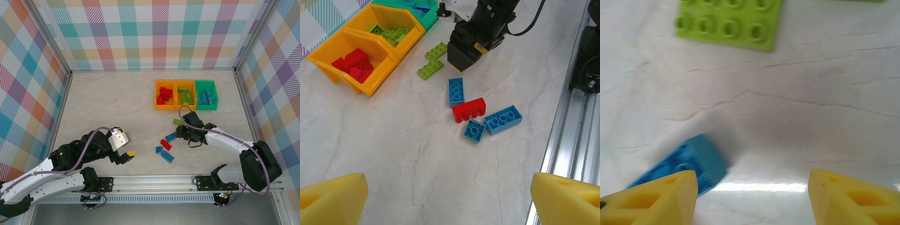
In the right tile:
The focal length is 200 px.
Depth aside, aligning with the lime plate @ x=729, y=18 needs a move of 0.013 m left and 0.068 m up.
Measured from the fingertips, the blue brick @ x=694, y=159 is 0.041 m away.
